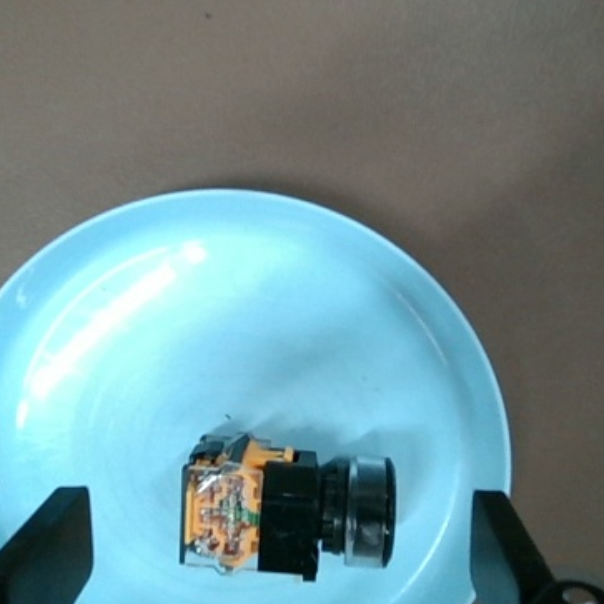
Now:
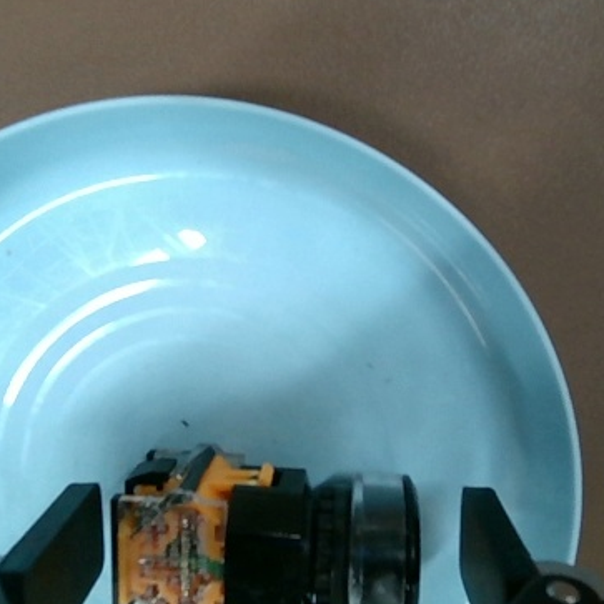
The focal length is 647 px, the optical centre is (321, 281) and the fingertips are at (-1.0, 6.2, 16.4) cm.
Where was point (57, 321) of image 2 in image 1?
[136, 341]
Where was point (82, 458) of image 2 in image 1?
[151, 439]
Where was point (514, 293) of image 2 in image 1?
[467, 330]
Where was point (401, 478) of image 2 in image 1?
[384, 459]
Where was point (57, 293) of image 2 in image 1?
[137, 321]
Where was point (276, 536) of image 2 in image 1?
[296, 497]
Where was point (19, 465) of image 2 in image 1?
[103, 443]
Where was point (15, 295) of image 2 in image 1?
[106, 321]
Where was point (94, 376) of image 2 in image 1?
[161, 381]
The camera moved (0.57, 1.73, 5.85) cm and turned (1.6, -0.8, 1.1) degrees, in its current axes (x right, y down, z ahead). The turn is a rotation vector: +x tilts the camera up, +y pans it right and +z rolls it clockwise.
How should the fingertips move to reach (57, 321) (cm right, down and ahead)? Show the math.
In image 1: (136, 341)
Lens distortion: small
Without the rotation = (136, 341) rotated by (-1.6, 0.8, -1.1) degrees = (147, 362)
Disparity in x = 147 − 57 = 90 px
Pixels from centre = 147 − 321 = -174 px
Depth = (focal length × move right − pixels from centre × move ahead) / disparity = (647 × 0.57 − (-174) × 5.85) / 90 = (368.79 − (-1017.9)) / 90 = 1386.69 / 90 = 15.4 cm
Right of the camera = (x − centre x) × depth / focal length = (57 − 321) × 15.4 / 647 = -6.3 cm
Down from the camera = (y − centre y) × depth / focal length = (321 − 281) × 15.4 / 647 = 1.0 cm
Offset = (right, down, depth) − fingertips = (-6.3, 1.0, 15.4) − (-1.0, 6.2, 16.4) = (-5.3, -5.2, -1.0) cm
Would closing now pinch that exact spot? no
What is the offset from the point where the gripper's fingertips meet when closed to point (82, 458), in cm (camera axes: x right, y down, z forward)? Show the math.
In image 1: (151, 439)
Lens distortion: small
Without the rotation = (151, 439) rotated by (-1.6, 0.8, -1.1) degrees = (163, 461)
Disparity in x = 163 − 82 = 81 px
Pixels from centre = 163 − 321 = -158 px
Depth = (focal length × move right − pixels from centre × move ahead) / disparity = (647 × 0.57 − (-158) × 5.85) / 81 = (368.79 − (-924.3)) / 81 = 1293.09 / 81 = 16.0 cm
Right of the camera = (x − centre x) × depth / focal length = (82 − 321) × 16.0 / 647 = -5.9 cm
Down from the camera = (y − centre y) × depth / focal length = (458 − 281) × 16.0 / 647 = 4.4 cm
Offset = (right, down, depth) − fingertips = (-5.9, 4.4, 16.0) − (-1.0, 6.2, 16.4) = (-4.9, -1.8, -0.4) cm
Would closing now pinch that exact spot? no
